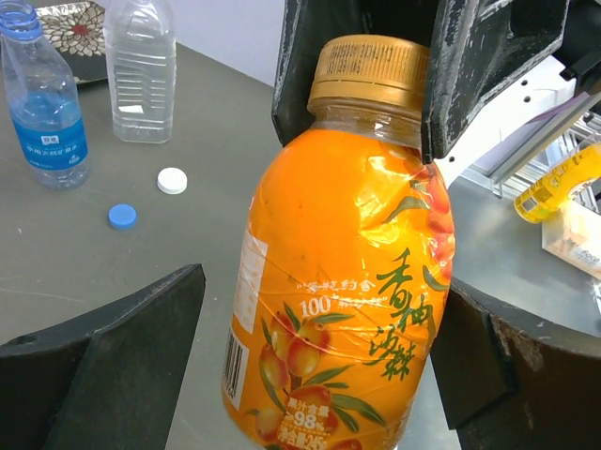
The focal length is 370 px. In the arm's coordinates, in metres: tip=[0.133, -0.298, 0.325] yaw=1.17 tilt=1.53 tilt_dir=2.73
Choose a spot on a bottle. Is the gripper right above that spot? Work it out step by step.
Bottle: pixel (338, 281)
Spot straight below the gripper: (307, 272)
Error right in the picture: about -0.009 m, after correcting for the viewing angle (in raw pixels, the point is right of the landing spot)
Error up in the picture: about -0.033 m
Picture right, in the arm's axes = (cos(yaw), sin(yaw)) = (cos(1.17), sin(1.17)) = (0.390, 0.921)
Picture up, in the arm's axes = (-sin(yaw), cos(yaw)) = (-0.921, 0.390)
Move = error right * picture right + error up * picture up = -0.009 * (0.390, 0.921) + (-0.033) * (-0.921, 0.390) = (0.027, -0.021) m
Target = tip + move = (0.133, -0.298) + (0.027, -0.021) = (0.160, -0.319) m
Length of the move = sqrt(0.027^2 + (-0.021)^2) = 0.034 m
Lined up (within 0.02 m)? 0.034 >= 0.02, so no
